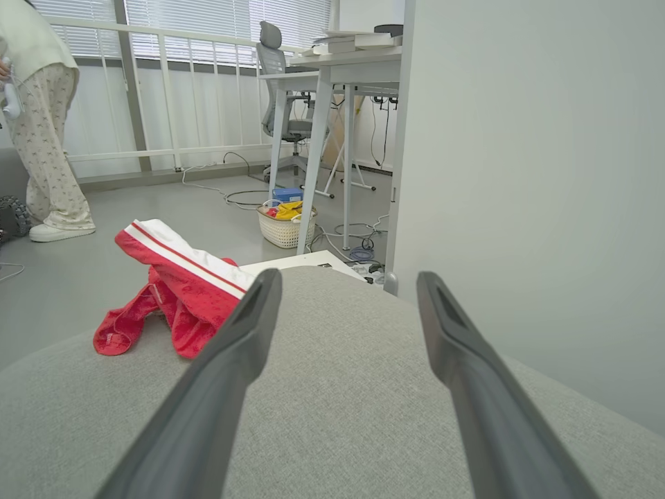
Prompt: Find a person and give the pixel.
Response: x=39, y=104

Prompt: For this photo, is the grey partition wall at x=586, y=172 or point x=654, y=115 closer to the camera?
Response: point x=654, y=115

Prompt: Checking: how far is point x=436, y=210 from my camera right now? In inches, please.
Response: 26.8 inches

